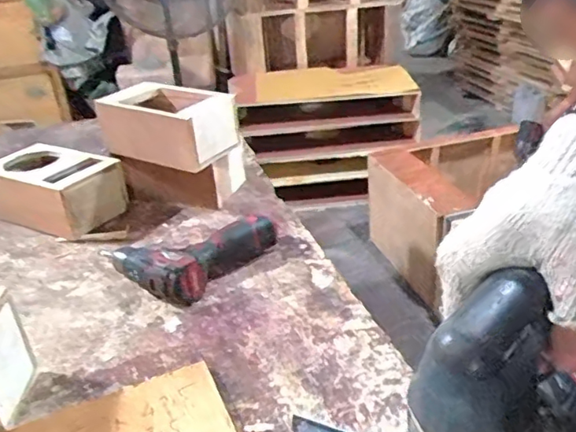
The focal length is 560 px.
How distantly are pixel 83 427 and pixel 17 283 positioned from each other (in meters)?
0.316

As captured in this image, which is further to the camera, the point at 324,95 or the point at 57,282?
the point at 324,95

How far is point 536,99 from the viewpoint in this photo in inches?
102.00

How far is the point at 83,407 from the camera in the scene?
56.9cm

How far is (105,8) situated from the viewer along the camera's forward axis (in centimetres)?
268.4

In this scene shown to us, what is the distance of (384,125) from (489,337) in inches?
80.67

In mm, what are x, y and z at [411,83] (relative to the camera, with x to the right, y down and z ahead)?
(476, -514, 2123)

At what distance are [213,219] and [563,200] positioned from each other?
0.689m

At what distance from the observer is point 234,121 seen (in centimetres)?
89.1

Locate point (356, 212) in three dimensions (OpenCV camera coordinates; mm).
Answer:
(280, -16, 2244)

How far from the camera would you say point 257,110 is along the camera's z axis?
2.293m

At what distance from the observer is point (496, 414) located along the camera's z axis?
240 millimetres

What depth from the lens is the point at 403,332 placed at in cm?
169.3

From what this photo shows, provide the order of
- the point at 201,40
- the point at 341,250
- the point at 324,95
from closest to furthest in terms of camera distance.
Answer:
the point at 341,250
the point at 324,95
the point at 201,40

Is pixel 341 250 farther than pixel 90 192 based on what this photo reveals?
Yes

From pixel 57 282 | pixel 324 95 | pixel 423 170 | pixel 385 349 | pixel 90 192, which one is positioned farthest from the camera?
pixel 324 95

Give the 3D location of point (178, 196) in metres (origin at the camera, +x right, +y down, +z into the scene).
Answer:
(-0.197, -0.036, 1.023)

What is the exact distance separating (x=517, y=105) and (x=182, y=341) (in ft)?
7.984

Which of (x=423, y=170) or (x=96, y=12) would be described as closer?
(x=423, y=170)

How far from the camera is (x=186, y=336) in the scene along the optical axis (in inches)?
26.27

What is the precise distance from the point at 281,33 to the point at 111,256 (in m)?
1.867

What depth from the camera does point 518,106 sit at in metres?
2.640

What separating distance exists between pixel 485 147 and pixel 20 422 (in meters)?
1.786
